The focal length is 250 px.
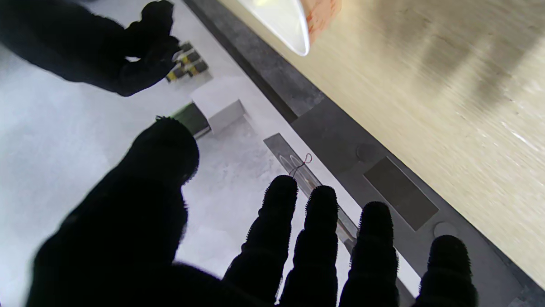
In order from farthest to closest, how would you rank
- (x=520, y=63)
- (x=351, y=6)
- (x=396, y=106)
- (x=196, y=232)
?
(x=196, y=232) > (x=396, y=106) > (x=351, y=6) > (x=520, y=63)

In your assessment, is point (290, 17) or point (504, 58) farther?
point (290, 17)

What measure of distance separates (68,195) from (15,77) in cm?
40.8

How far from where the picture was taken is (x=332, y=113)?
1.574ft

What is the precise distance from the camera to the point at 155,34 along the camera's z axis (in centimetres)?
19.7

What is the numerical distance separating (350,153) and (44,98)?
728mm

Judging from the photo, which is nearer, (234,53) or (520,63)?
(520,63)

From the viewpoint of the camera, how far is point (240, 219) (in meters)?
0.440

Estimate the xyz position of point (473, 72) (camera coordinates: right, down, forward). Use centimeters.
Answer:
(13.6, -5.5, 16.1)

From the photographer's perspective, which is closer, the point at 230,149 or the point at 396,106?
the point at 396,106

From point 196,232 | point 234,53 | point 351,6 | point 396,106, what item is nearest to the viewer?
point 351,6

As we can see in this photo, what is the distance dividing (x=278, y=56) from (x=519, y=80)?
18.55 inches

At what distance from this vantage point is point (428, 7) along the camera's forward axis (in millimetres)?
156

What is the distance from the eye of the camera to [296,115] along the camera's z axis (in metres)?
0.496

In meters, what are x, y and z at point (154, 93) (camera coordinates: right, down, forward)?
(-0.267, -0.136, 0.569)

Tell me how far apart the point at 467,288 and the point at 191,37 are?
2.224ft

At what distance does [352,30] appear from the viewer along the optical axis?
0.248 m

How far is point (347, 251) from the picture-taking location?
1.322ft

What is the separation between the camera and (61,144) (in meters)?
0.555

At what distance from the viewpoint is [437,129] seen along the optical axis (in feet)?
0.813

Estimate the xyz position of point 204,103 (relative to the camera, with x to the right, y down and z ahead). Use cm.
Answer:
(-14.2, -10.5, 52.2)

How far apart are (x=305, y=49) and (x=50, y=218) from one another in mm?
578

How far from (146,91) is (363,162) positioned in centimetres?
49.7
